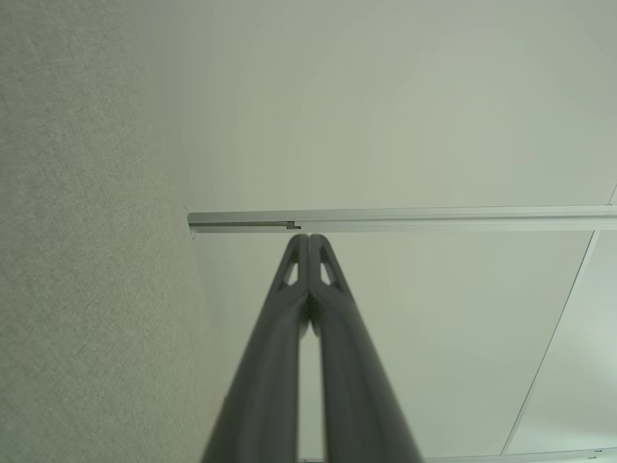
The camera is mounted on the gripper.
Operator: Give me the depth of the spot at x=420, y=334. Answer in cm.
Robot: 77.7
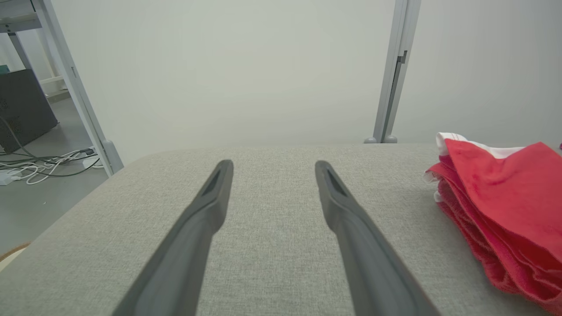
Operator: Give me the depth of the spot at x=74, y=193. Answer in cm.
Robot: 91.1
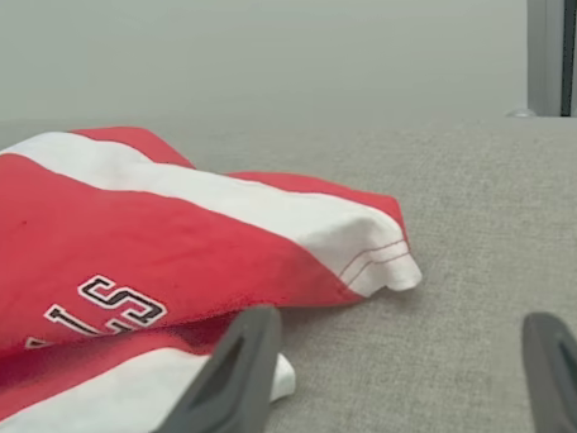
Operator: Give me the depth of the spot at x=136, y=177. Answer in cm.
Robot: 25.3
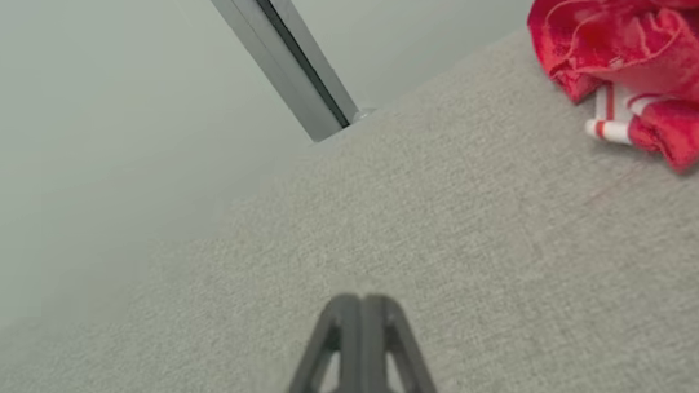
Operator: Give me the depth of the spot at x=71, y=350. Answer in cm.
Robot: 38.0
